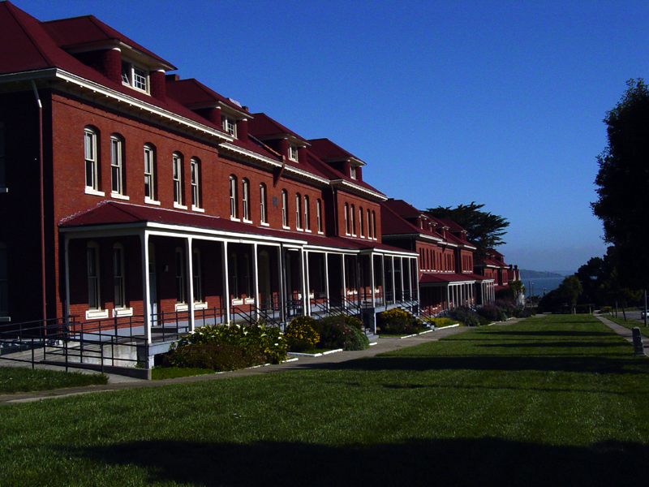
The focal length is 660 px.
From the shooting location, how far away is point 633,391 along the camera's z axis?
13.0 meters

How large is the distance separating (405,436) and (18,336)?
1294cm

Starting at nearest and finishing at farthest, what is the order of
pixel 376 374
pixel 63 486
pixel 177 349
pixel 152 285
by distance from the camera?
1. pixel 63 486
2. pixel 376 374
3. pixel 177 349
4. pixel 152 285

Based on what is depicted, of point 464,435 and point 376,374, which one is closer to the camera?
point 464,435

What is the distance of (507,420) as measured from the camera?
958cm

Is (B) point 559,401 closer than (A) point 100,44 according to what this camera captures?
Yes

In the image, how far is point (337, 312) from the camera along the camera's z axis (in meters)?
34.5

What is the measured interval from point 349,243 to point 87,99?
858 inches

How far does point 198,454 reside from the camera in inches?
290

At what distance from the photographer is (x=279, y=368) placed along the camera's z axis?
1895 cm

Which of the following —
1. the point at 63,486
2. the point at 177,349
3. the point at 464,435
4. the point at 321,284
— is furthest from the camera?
the point at 321,284

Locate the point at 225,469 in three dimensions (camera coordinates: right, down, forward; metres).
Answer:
(-1.01, 2.31, 6.76)

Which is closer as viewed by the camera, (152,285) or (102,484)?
(102,484)

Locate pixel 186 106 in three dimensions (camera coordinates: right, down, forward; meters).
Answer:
(-6.01, -5.97, 28.91)

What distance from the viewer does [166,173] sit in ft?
77.8

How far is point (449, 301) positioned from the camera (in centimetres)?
6931

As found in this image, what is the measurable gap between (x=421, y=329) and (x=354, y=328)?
536 inches

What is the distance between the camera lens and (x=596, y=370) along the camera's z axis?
17172mm

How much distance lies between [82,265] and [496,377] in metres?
12.0

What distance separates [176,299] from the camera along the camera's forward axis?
23922 mm

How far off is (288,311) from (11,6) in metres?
16.1

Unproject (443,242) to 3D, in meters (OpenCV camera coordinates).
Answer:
(12.30, -0.13, 68.50)

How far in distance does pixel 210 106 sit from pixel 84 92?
996 centimetres
